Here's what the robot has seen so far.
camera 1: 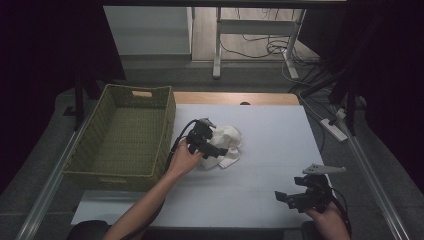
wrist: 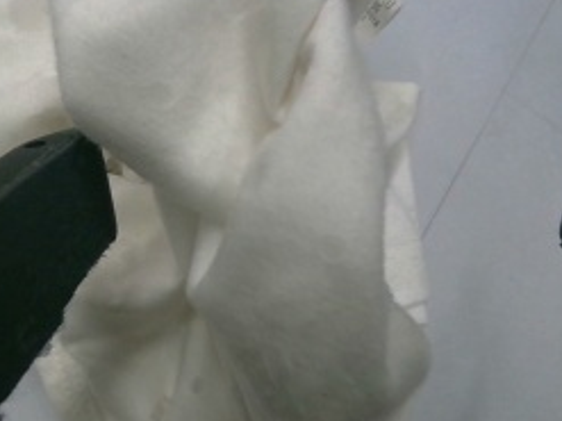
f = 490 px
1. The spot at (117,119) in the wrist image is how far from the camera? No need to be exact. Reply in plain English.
Roughly 61 millimetres.
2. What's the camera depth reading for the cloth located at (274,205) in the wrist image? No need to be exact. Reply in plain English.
69 millimetres.
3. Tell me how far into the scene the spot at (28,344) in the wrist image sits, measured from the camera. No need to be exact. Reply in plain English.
About 71 millimetres.
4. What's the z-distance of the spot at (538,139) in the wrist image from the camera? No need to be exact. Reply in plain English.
Its depth is about 203 millimetres.
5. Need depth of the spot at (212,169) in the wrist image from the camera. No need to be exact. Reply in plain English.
It's roughly 68 millimetres from the lens.
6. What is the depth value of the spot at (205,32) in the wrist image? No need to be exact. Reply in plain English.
It's roughly 75 millimetres from the lens.
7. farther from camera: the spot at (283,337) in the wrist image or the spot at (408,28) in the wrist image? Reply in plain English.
Farther: the spot at (408,28) in the wrist image
